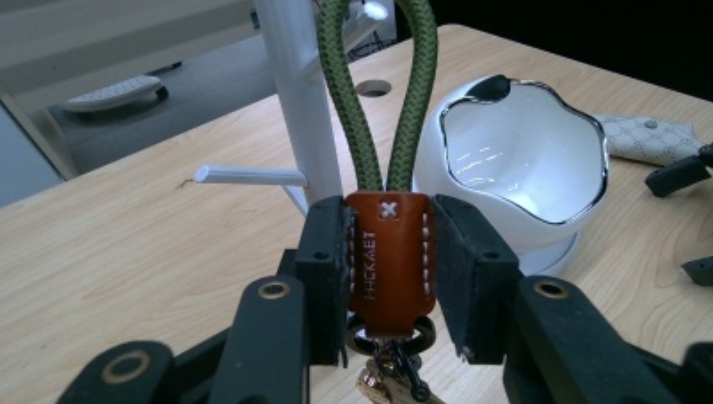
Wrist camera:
I want to know how far the patterned pouch at pixel (642, 141) is from the camera. About 366 millimeters
Which is further off, the short white peg at pixel (248, 175) or the surface at (573, 307)? The short white peg at pixel (248, 175)
I need to know: is the surface at (72, 225) nearer the camera than the white bowl at pixel (516, 161) is? No
how far is it the short white peg at pixel (248, 175) to the white bowl at pixel (516, 161) About 227 millimeters
Which has the larger distance to the camera, the surface at (89, 191) or the surface at (539, 118)? The surface at (89, 191)
What's the spatial distance between the patterned pouch at pixel (642, 141) and the surface at (89, 191)? About 557 millimeters
Depth reading at the surface at (198, 52)? About 1409 millimeters
How far back from the lens is the surface at (672, 379)? About 61 millimeters
